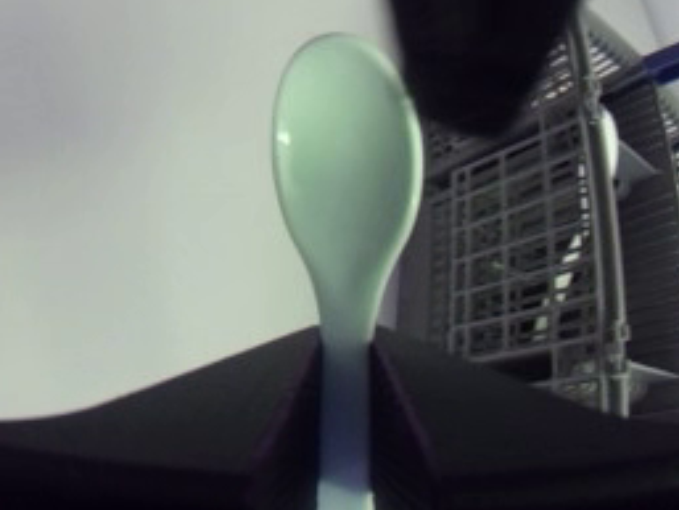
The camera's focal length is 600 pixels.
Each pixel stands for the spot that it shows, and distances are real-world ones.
Operator: distance the spot at [289, 22] and the spot at [458, 157]
Robot: 0.11 meters.
Operator: I want to know how far the spot at [439, 67] is from the camera.
Robot: 0.12 meters.
Operator: Straight-line distance, the spot at [180, 1] to the spot at [439, 67]?
Robot: 0.18 meters.
Operator: From where this photo was taken, how far away is the spot at [120, 141]?
Robot: 0.22 meters.
Operator: What distance separates the spot at [468, 64] from the camera?
Robot: 0.12 meters.
Operator: What's the z-distance of the spot at [289, 22] from the camera?
Robot: 0.29 meters.
Operator: From this vantage point, how far off is the spot at [180, 1]?
Robot: 0.25 meters.
